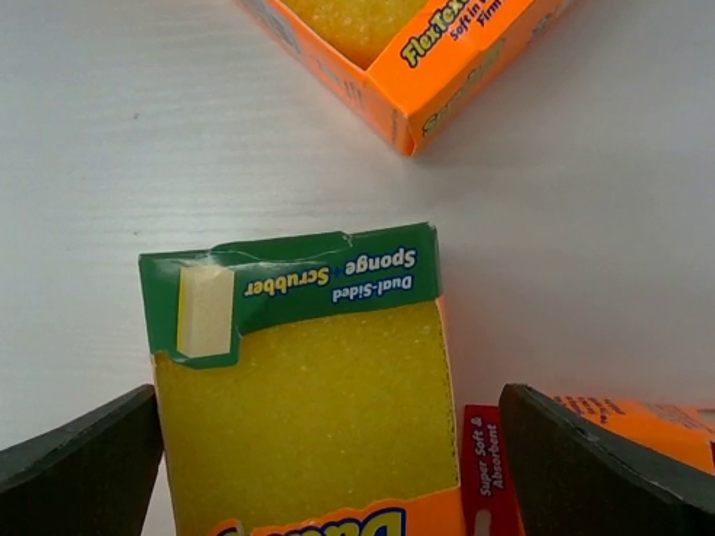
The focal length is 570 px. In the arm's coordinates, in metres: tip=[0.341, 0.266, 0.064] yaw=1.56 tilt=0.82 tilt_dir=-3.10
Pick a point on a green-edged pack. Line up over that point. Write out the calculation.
Green-edged pack: at (301, 449)
Spot straight below the gripper: (330, 400)
Gap right in the image ≈ -0.006 m
Gap up in the image ≈ -0.009 m
Image right, in the arm's axes = (cos(yaw), sin(yaw)) = (cos(1.56), sin(1.56)) = (0.011, 1.000)
Image up, in the arm's axes = (-sin(yaw), cos(yaw)) = (-1.000, 0.011)
Move = gap right · image right + gap up · image up = -0.006 · (0.011, 1.000) + (-0.009) · (-1.000, 0.011) = (0.009, -0.006) m
Target = tip + move = (0.341, 0.266) + (0.009, -0.006) = (0.350, 0.260) m
Distance to move = √(0.009² + (-0.006)²) = 0.011 m
Lined up before the move (within 0.02 m)? 0.011 < 0.02, so yes
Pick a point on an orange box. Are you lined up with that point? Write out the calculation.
Orange box: at (417, 28)
Spot straight below the gripper: (330, 400)
Gap right in the image ≈ 0.022 m
Gap up in the image ≈ 0.096 m
Image right, in the arm's axes = (cos(yaw), sin(yaw)) = (cos(1.56), sin(1.56)) = (0.011, 1.000)
Image up, in the arm's axes = (-sin(yaw), cos(yaw)) = (-1.000, 0.011)
Move = gap right · image right + gap up · image up = 0.022 · (0.011, 1.000) + 0.096 · (-1.000, 0.011) = (-0.096, 0.023) m
Target = tip + move = (0.341, 0.266) + (-0.096, 0.023) = (0.245, 0.289) m
Distance to move = √((-0.096)² + 0.023²) = 0.099 m
Lined up (within 0.02 m)? 0.099 ≥ 0.02, so no
